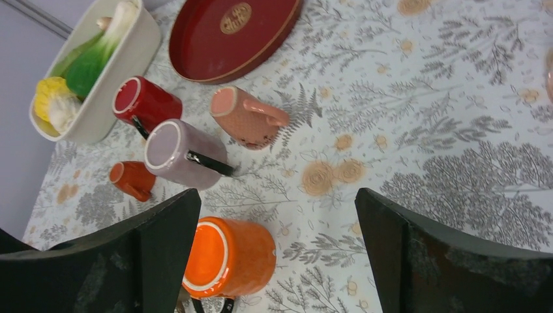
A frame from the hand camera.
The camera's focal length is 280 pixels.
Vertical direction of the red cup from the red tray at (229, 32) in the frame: down
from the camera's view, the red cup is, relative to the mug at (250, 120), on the left.
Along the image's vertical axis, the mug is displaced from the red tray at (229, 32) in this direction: down.
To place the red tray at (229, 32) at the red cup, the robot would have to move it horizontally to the left in the image.
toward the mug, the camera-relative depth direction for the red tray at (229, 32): closer
